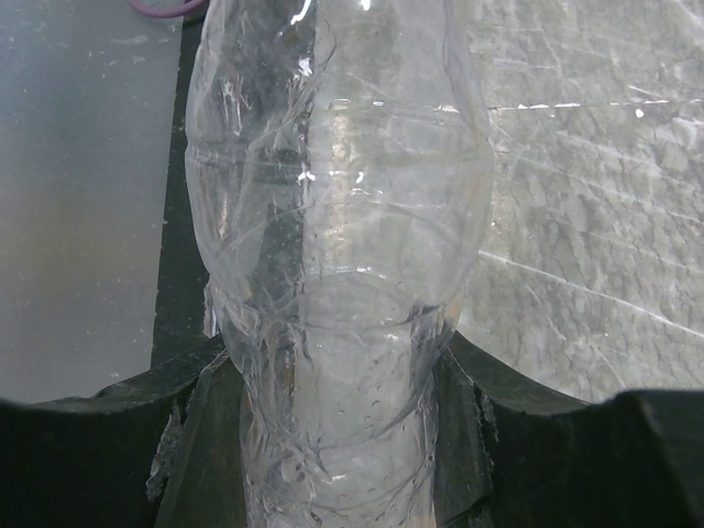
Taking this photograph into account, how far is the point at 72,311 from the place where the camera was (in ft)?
1.173

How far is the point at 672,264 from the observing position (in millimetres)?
299

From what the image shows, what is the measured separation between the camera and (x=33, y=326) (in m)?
0.361

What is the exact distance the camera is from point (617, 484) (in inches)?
1.51

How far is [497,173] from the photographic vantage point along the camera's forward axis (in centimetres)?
32.7

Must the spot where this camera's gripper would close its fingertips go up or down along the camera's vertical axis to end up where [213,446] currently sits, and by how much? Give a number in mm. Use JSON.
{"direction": "down", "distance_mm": 21}

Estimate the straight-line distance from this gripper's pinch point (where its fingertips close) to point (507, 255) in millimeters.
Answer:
203

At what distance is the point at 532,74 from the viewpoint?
0.336 meters

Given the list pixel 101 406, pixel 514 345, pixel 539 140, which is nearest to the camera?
pixel 101 406

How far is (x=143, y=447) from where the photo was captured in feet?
0.209

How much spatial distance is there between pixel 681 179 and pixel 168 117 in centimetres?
40.8

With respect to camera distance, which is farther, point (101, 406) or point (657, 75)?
point (657, 75)

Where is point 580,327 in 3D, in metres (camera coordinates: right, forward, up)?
(0.154, 0.301, -0.046)

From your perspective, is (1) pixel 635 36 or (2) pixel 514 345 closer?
(2) pixel 514 345

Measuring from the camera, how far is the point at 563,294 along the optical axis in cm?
30.6

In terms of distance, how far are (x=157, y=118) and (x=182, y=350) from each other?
0.202m

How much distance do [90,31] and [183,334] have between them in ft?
0.999

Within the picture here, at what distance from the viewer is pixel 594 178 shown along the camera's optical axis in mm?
316

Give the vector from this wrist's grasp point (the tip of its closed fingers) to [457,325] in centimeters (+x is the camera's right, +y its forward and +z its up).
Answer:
(7.4, 15.8, -2.6)

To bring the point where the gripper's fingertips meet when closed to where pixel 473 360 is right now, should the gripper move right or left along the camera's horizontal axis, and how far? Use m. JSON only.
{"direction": "right", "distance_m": 0.031}

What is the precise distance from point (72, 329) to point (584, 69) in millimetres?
460

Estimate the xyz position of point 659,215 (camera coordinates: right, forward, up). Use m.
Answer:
(0.213, 0.305, 0.034)

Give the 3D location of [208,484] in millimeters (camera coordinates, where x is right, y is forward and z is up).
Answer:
(-32, 89, -46)

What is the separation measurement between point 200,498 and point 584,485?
0.239 ft

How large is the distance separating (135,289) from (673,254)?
40.7 cm

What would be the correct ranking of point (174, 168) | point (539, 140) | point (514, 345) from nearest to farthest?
point (514, 345) < point (539, 140) < point (174, 168)

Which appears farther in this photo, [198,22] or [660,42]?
[198,22]
